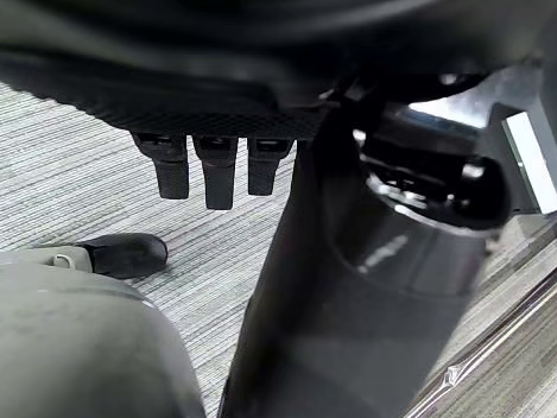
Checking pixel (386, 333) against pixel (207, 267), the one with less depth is pixel (386, 333).
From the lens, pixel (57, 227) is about 55.0 centimetres away.
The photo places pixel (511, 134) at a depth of 70.9 centimetres.
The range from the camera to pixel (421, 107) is 6.1 centimetres.
